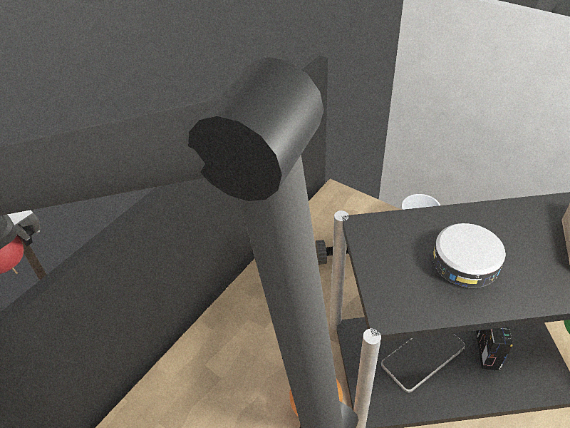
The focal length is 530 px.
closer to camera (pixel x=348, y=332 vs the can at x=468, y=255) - the can at x=468, y=255
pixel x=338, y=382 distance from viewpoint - 83 centimeters
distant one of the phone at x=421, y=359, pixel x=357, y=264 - the phone at x=421, y=359
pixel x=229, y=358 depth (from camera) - 93 centimeters
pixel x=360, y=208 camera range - 118 centimeters
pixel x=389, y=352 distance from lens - 91 centimeters
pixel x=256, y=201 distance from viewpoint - 37 centimeters
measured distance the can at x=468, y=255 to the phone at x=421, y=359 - 30 centimeters
